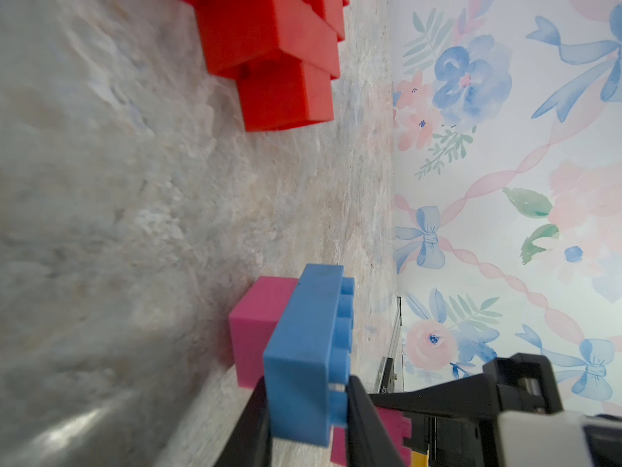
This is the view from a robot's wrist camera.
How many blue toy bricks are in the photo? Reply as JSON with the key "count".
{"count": 1}
which is nearer, the surface at (535,50) or the surface at (317,189)
surface at (317,189)
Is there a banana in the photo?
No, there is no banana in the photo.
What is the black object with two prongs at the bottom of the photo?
A robot gripper
How far is the longer blue studded brick at (306,347) from me, looking through this camera? Give it in centimetres. Number only.
7.4
